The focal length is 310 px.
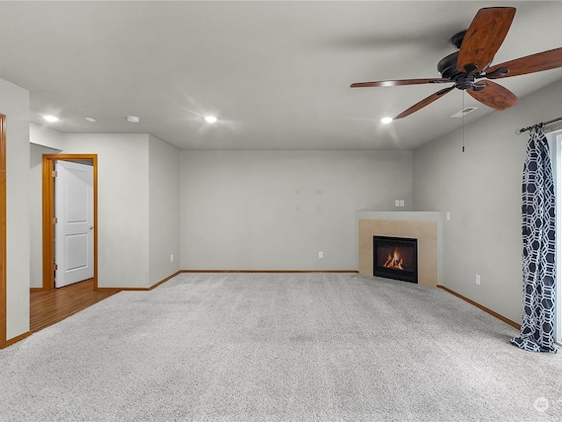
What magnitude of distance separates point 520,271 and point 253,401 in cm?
299

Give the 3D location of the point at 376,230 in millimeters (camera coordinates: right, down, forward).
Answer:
(1767, 364, 5618)

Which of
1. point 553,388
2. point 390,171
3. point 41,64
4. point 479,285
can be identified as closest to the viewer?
point 553,388

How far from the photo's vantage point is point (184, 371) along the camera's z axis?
2.39m

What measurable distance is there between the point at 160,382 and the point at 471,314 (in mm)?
3363

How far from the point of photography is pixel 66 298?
14.7ft

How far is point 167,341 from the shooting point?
2927 millimetres

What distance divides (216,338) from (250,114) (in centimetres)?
254

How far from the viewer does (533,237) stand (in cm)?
272

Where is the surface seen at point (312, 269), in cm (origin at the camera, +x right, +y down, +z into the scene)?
(62, 114, 601)

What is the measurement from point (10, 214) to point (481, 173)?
5.12 meters

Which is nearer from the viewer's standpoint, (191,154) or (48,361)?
(48,361)

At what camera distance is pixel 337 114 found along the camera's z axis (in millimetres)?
3750

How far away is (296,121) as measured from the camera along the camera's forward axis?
13.3ft

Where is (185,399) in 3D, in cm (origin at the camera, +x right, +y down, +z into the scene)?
(-62, 123, 203)

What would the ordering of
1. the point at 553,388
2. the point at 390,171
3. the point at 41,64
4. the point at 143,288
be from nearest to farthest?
the point at 553,388
the point at 41,64
the point at 143,288
the point at 390,171

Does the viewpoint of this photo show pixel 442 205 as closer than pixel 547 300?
No

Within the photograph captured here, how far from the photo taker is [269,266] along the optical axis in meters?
6.05

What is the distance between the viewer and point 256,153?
6.06 meters

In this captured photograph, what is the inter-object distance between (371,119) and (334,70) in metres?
1.57

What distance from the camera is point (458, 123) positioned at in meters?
4.08

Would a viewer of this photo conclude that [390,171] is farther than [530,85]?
Yes

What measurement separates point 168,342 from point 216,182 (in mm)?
3633
